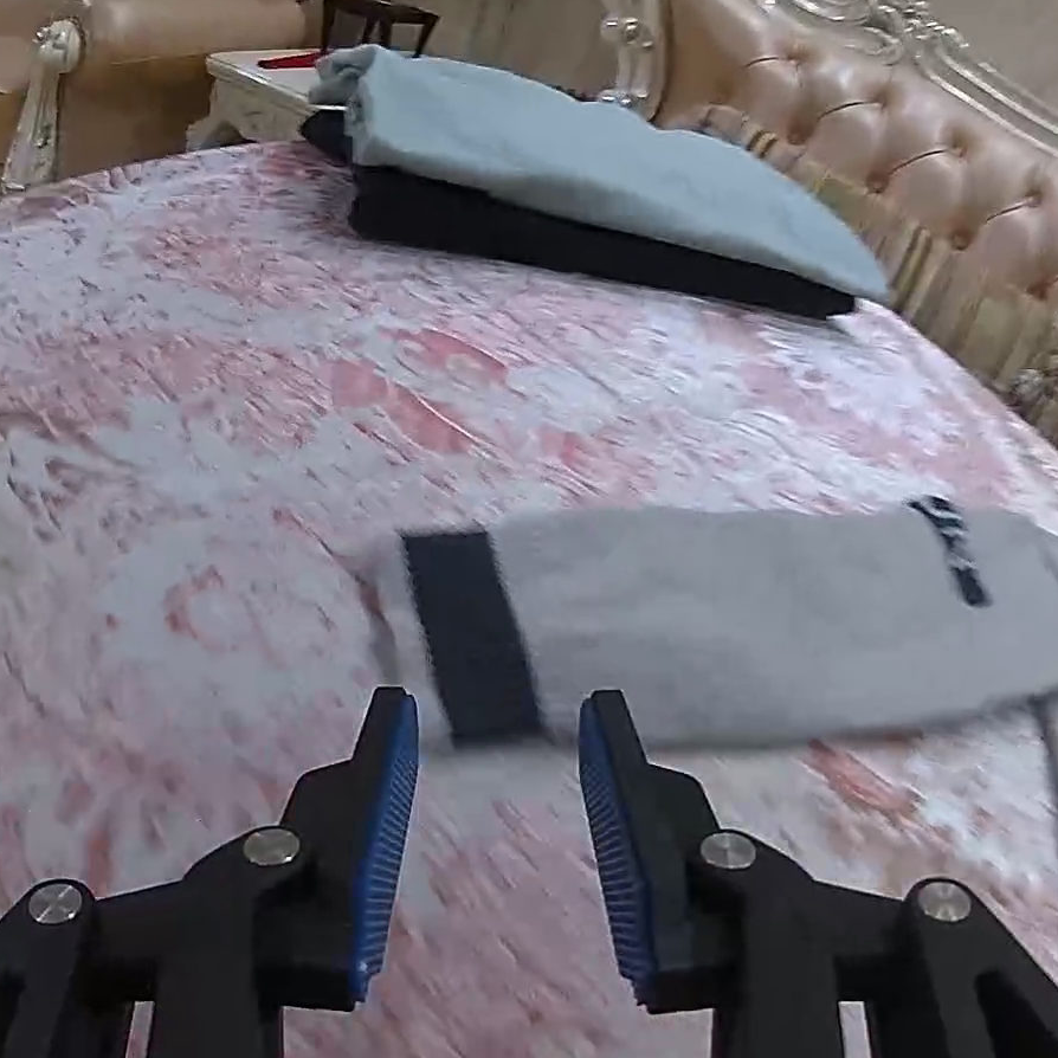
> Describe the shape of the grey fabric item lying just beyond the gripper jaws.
It is a long, flat, roughly rectangular strip.
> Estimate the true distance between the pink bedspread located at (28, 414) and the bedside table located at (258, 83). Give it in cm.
About 106.5cm.
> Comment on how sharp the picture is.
The gripper is fairly crisp, but the fabric and surface beyond it look blurred, as if by motion.
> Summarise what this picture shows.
An open black gripper with blue pads is over a pink and white patterned covering that holds a grey fabric item with a dark band and a stack of folded fabric, with ornate tan furniture behind.
